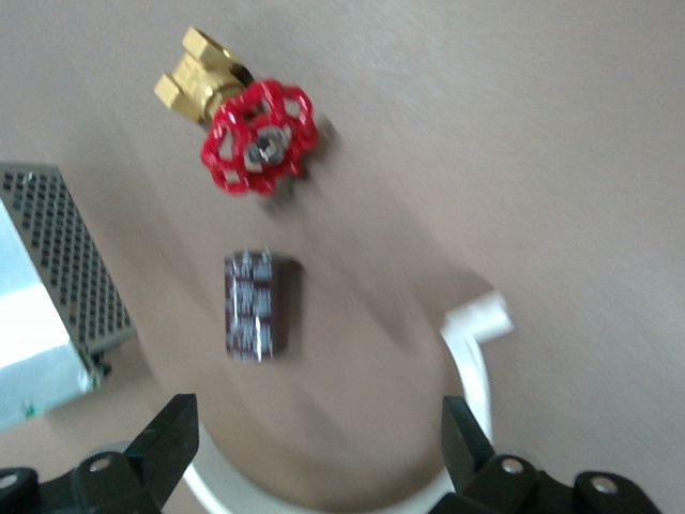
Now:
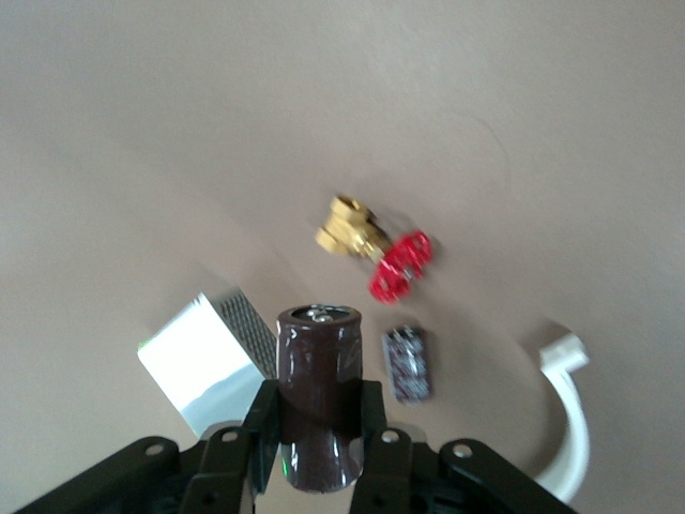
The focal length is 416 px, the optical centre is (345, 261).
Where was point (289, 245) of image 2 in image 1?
[131, 110]
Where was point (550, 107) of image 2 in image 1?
out of view
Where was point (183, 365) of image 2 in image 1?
out of view
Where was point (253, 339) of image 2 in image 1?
[50, 236]
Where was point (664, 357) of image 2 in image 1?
[612, 342]
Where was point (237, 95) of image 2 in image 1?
out of view
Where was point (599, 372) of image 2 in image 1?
[522, 352]
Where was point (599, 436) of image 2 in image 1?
[505, 447]
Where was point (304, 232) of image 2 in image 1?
[153, 93]
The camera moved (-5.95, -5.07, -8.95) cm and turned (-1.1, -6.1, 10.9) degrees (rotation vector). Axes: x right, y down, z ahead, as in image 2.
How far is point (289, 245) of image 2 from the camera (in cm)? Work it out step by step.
Match in image 1: (131, 110)
Lens distortion: small
Corrected for the turn = (131, 110) rotated by (1.1, 6.1, -10.9) degrees = (159, 146)
Parallax in x = 159 - 289 = -130 px
Pixels from centre = 159 - 345 = -186 px
Depth = (focal length * move right - pixels from centre * move ahead) / parallax = (416 * (-5.95) - (-186) * (-8.95)) / (-130) = (-2475.2 - 1664.7) / (-130) = -4139.9 / (-130) = 31.8 cm
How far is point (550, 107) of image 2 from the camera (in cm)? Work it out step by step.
Match in image 1: out of view, so can't triangulate
Depth by eye ~ 23.8 cm
